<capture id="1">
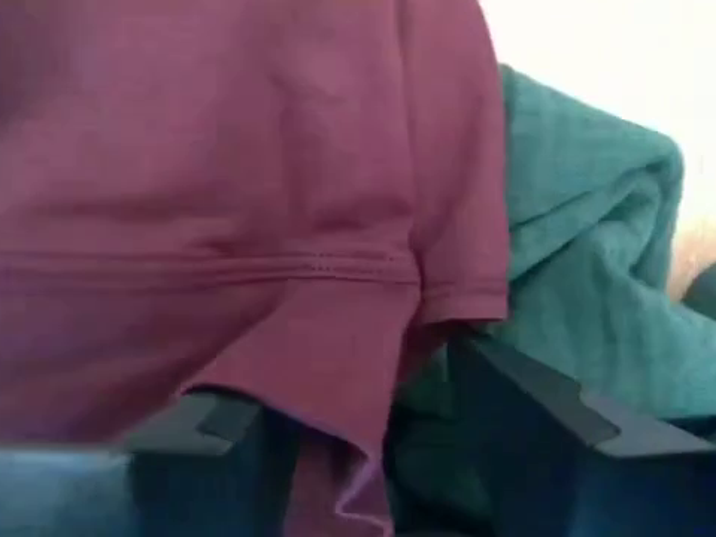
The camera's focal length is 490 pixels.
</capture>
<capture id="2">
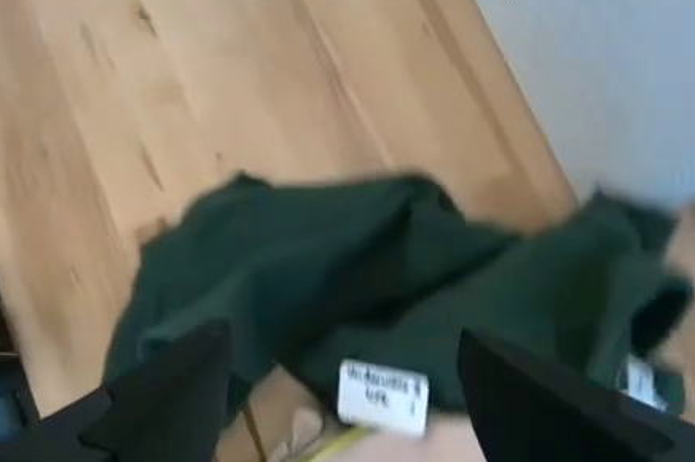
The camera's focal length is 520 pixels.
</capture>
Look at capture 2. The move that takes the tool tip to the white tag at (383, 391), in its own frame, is 35 millimeters to the right, 108 millimeters down and 148 millimeters forward.
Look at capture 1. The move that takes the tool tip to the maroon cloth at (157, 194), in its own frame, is 44 millimeters to the left, 37 millimeters up and 5 millimeters back.
